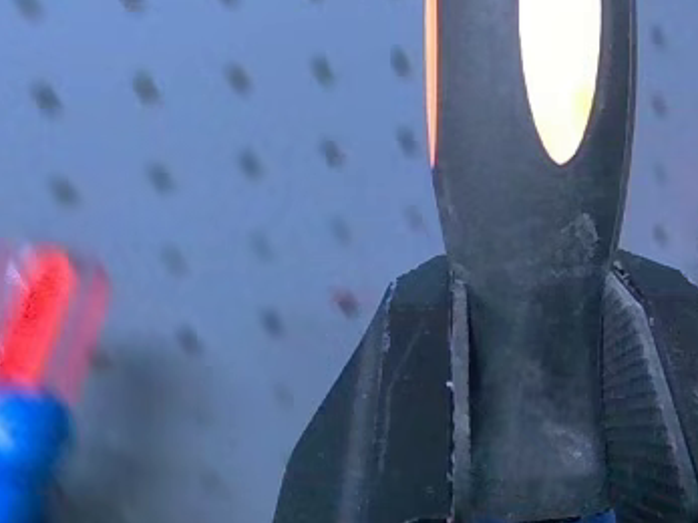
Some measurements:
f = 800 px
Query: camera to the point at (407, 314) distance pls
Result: 8.2 cm
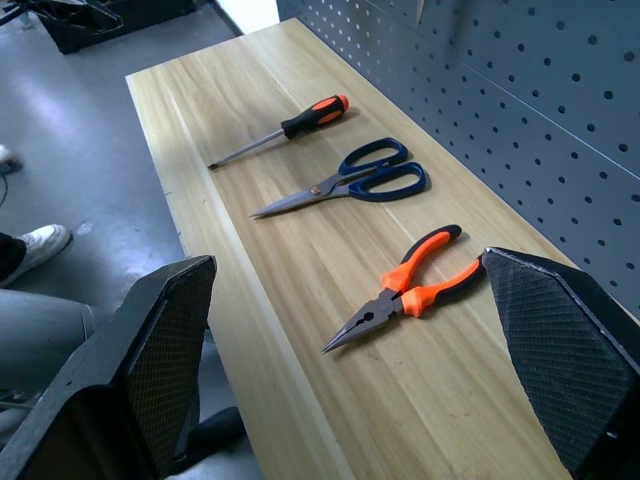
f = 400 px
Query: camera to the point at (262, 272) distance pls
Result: 34.1 cm
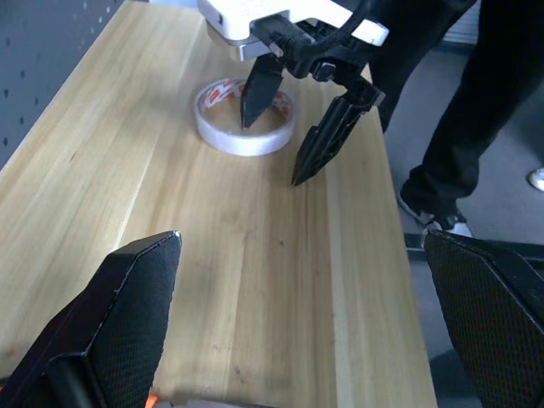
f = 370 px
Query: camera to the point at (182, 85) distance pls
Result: 33.1 cm
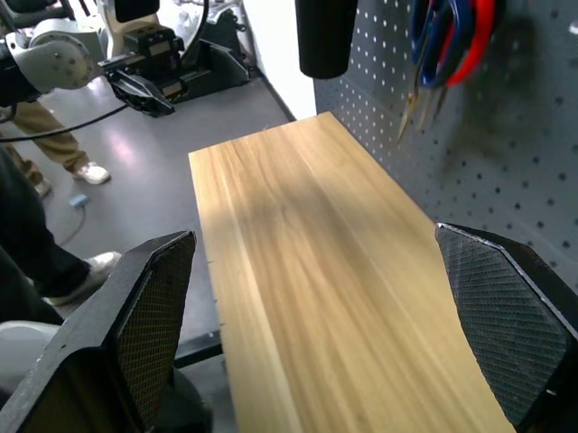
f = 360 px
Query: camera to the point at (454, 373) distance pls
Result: 30.9 cm
